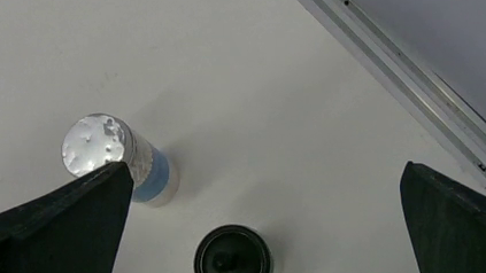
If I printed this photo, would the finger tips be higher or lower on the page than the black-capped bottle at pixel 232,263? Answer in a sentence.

In the photo, the finger tips appear higher than the black-capped bottle at pixel 232,263.

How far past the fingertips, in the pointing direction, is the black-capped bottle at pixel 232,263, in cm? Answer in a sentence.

Depth-wise, along the approach, the black-capped bottle at pixel 232,263 lies in front of the fingers by 5.7 centimetres.

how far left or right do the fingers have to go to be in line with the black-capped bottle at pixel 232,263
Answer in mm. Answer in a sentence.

With respect to the gripper tips, the lateral displacement of the black-capped bottle at pixel 232,263 is 24 millimetres to the left.

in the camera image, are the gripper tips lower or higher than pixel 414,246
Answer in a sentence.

In the camera image, the gripper tips appear higher than pixel 414,246.

